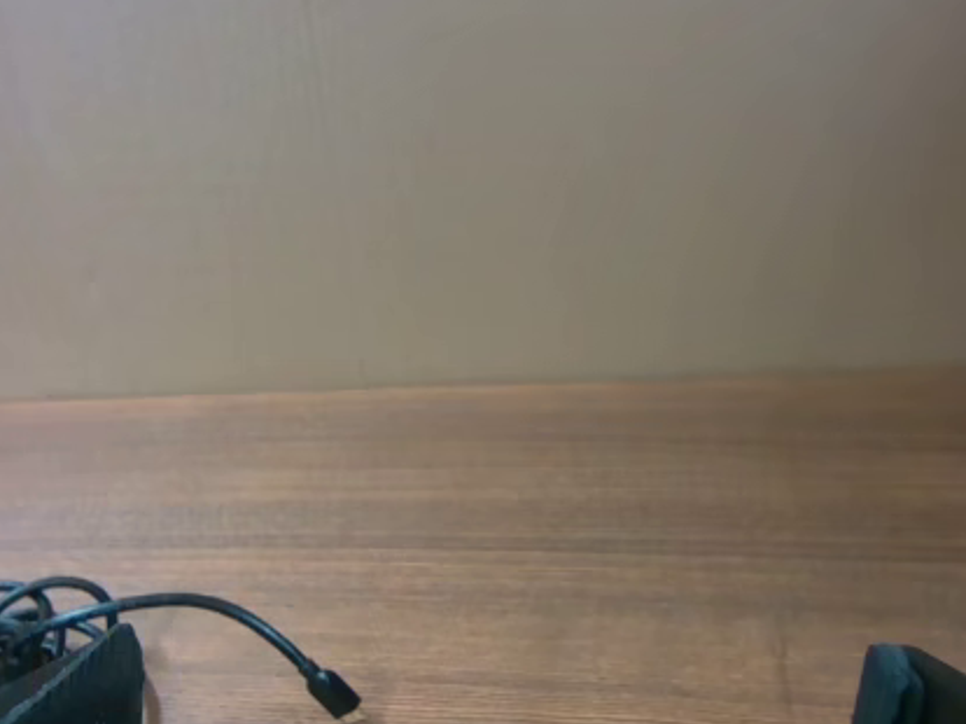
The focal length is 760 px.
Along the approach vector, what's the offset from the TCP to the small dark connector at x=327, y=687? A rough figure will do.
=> 17 cm
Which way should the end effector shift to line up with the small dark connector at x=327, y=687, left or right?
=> Left
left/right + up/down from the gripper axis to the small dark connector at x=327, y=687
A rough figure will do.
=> Left by 8 cm, down by 17 cm
